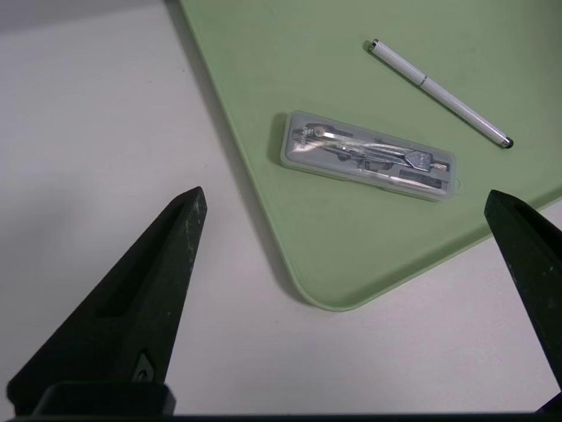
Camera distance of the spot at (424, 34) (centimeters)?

28.4 centimeters, roughly.

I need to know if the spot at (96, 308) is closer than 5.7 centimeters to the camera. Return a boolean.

False

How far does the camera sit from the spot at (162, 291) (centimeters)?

Its depth is about 9.0 centimeters.

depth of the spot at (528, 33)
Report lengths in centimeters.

It's 30.9 centimeters away.

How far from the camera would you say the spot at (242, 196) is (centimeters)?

24.0 centimeters.

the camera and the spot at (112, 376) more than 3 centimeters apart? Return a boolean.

True

